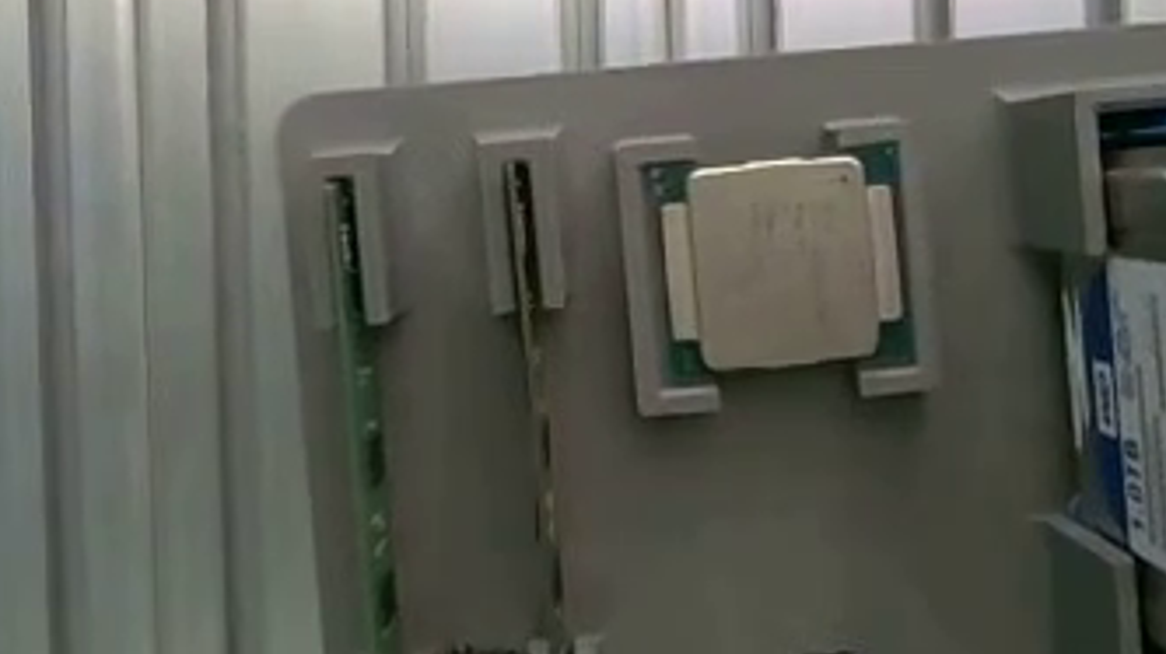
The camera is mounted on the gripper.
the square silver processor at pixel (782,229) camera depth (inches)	11
